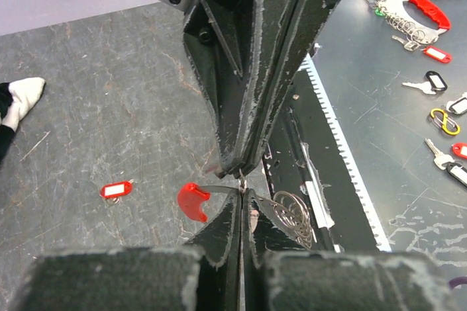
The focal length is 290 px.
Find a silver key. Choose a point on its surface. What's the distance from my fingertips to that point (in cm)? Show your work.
Where the fingertips would meet: at (242, 195), depth ≈ 14.9 cm
Silver key: at (441, 159), depth ≈ 40.4 cm
Ahead = object depth - fingertip depth = 40.4 - 14.9 = 25.5 cm
Right of the fingertips ≈ 28.0 cm
Down from the fingertips ≈ -1.9 cm
Straight-line distance = √(ahead² + right² + down²) = √(25.5² + 28.0² + (-1.9)²) = 37.9 cm
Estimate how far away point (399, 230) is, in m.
0.36
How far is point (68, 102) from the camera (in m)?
0.55
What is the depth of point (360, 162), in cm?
42.0
